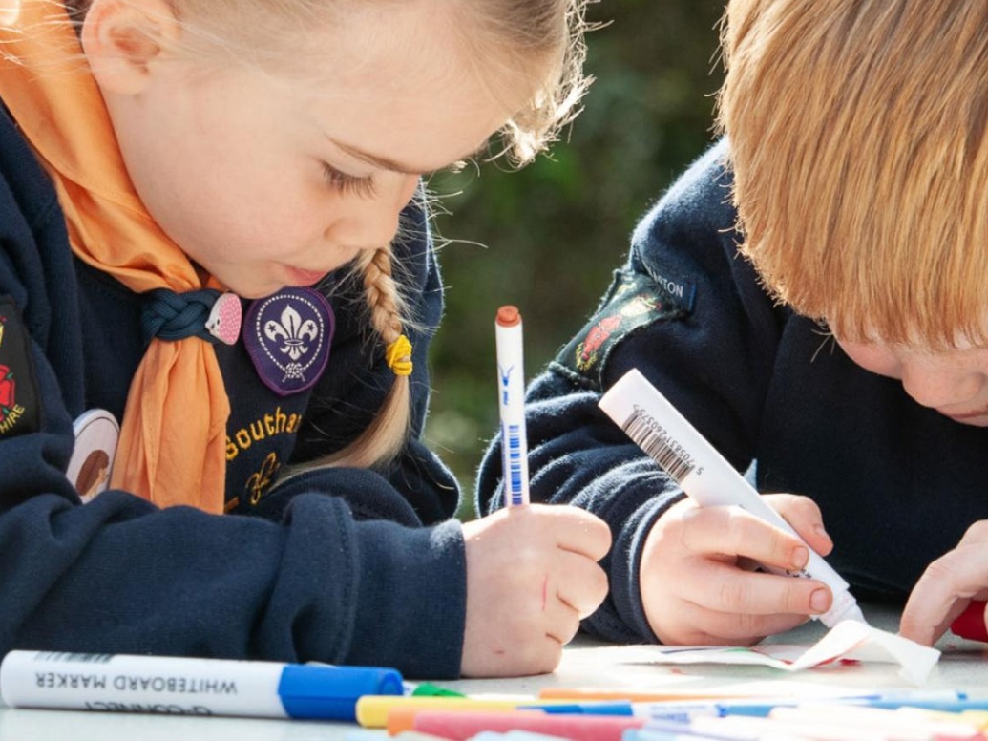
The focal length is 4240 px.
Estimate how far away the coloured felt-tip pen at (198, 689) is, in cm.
144.8
